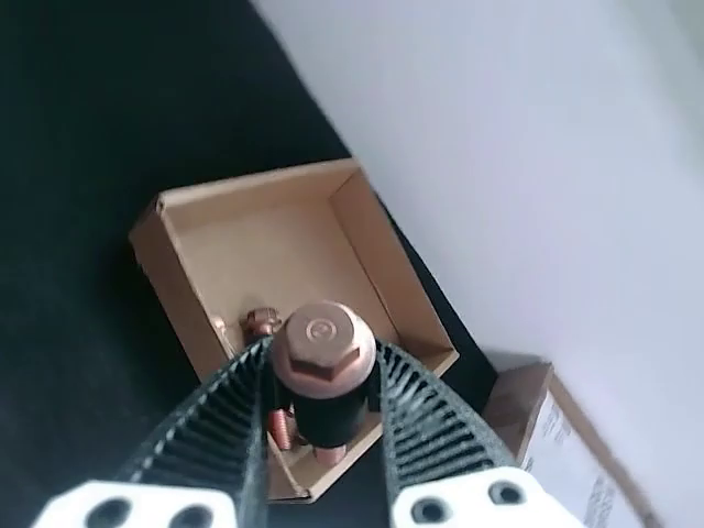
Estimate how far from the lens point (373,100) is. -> 38.0 centimeters
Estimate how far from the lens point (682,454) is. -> 40.7 centimeters
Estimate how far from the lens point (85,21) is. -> 30.2 centimeters
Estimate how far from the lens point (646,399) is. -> 39.4 centimeters
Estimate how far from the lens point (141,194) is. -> 28.1 centimeters
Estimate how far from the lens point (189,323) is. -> 24.1 centimeters
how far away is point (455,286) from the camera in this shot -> 42.2 centimeters
